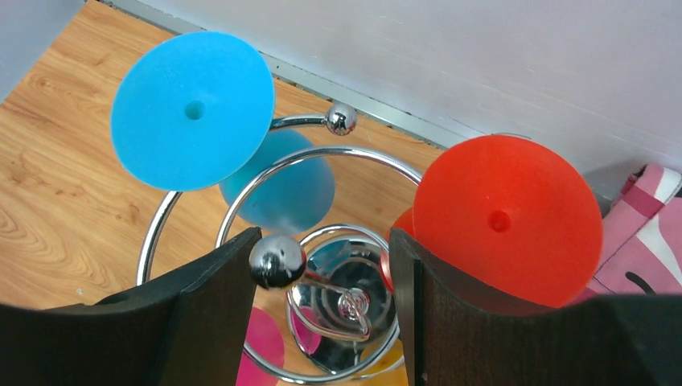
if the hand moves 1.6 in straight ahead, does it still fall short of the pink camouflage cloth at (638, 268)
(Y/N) Y.
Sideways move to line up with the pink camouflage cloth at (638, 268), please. Right by 26.4 cm.
